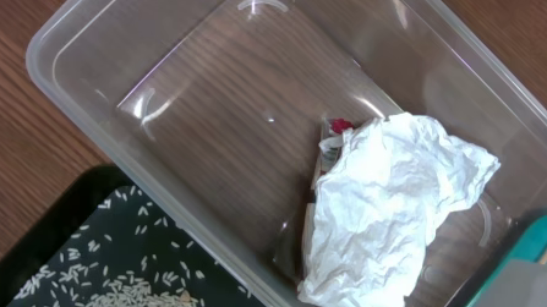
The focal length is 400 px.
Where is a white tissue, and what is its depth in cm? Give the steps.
Location: (410, 175)
Edges: (316, 191), (425, 249)
Size in pixels = sqrt((425 - 316)^2 + (249 - 191)^2) = 123 px
Real size ≈ 7.9 cm
Depth = focal length * real size / size in pixels = 400 * 7.9 / 123 = 25.7 cm
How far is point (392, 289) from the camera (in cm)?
24.5
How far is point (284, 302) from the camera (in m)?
0.209
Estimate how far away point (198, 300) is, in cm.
28.8
